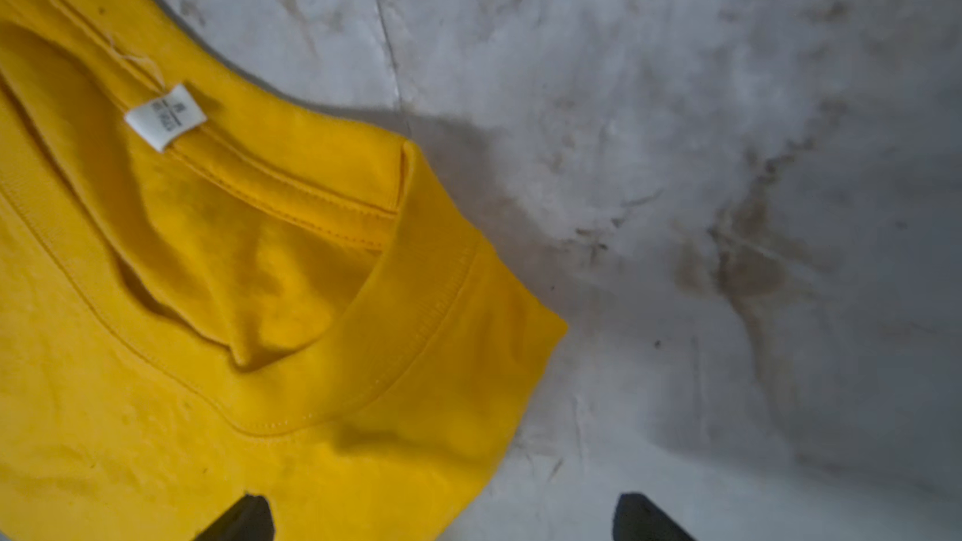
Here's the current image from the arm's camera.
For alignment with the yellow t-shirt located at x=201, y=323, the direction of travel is left.
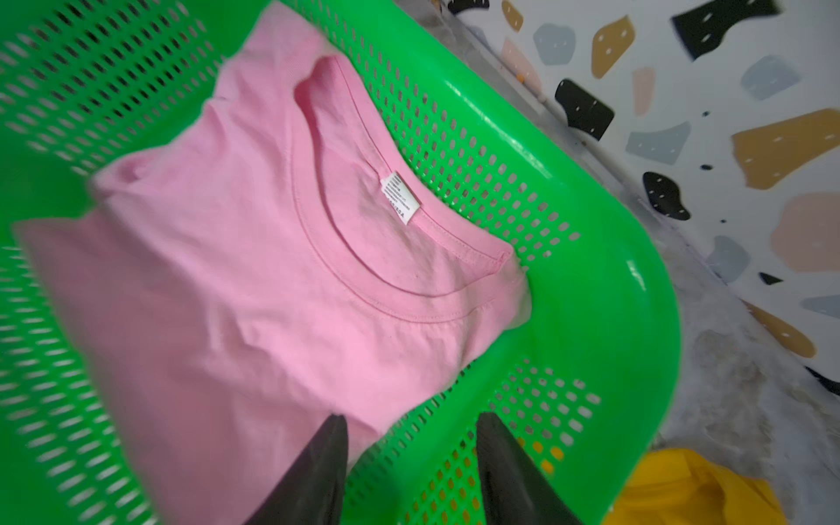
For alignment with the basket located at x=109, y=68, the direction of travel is left.
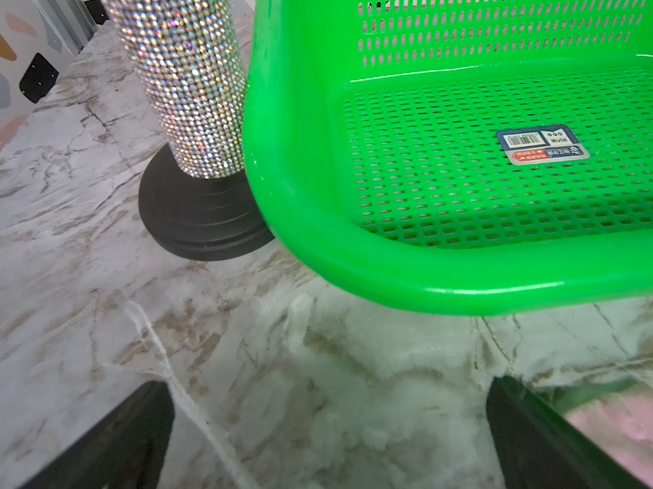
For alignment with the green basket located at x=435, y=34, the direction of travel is right.
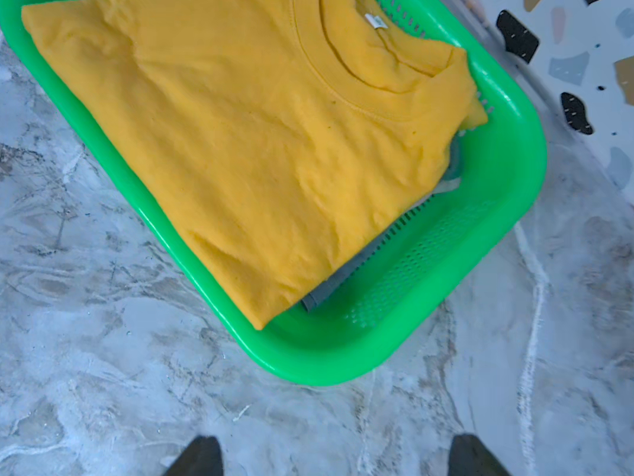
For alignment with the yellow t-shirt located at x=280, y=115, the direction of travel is left.
